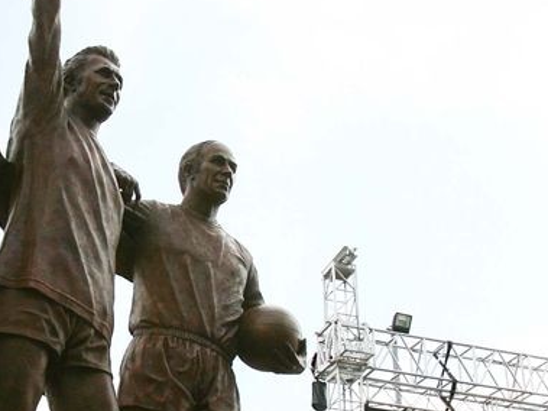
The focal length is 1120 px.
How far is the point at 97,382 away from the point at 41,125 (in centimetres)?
126

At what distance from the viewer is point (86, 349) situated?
16.1ft

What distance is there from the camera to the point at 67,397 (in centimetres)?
488

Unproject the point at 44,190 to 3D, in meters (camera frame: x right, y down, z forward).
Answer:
(-1.05, -0.07, 5.08)

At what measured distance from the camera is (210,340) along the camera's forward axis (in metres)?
5.72

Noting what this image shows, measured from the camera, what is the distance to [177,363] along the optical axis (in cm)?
551

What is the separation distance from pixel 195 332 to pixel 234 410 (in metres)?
0.45

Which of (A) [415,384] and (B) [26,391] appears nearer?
(B) [26,391]

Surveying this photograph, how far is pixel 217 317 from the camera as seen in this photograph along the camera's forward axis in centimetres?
580

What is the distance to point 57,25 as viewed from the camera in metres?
5.18

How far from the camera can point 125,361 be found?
558cm

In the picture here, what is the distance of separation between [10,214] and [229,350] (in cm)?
143

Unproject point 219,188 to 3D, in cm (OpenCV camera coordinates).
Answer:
(-30, -9, 620)

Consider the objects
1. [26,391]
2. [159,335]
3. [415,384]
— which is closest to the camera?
[26,391]

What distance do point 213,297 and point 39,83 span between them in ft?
4.72

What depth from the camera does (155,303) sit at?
18.8 feet

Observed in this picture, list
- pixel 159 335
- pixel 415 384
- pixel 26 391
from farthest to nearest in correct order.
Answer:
pixel 415 384, pixel 159 335, pixel 26 391

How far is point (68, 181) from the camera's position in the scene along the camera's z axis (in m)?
5.16

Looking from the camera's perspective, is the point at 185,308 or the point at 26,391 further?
the point at 185,308

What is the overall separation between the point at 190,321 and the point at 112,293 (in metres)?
0.59

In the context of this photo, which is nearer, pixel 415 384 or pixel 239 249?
pixel 239 249

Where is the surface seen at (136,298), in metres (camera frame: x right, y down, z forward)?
(-0.72, 0.49, 5.82)

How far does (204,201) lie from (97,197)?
3.30 feet
